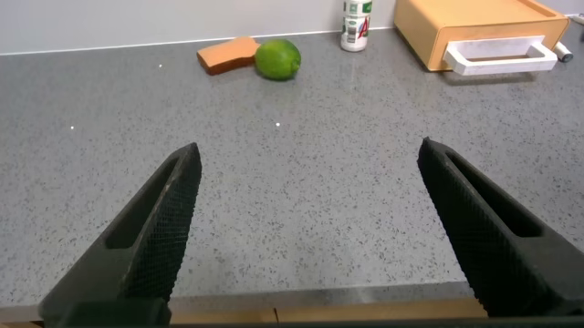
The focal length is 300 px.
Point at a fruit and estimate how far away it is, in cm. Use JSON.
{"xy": [278, 58], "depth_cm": 47.5}
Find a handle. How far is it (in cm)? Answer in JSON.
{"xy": [491, 48], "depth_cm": 46.6}
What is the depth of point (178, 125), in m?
0.436
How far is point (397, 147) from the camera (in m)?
0.377
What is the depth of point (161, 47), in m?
0.638
